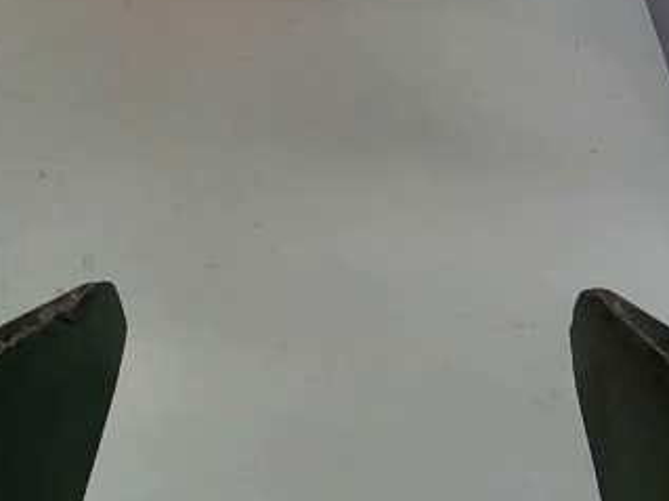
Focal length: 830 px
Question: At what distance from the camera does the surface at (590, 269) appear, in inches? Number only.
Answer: 25.0

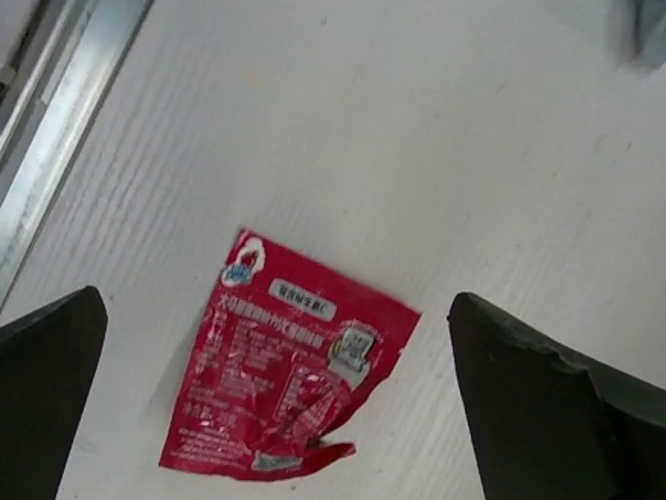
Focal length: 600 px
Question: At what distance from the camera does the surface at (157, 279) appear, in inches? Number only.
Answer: 10.3

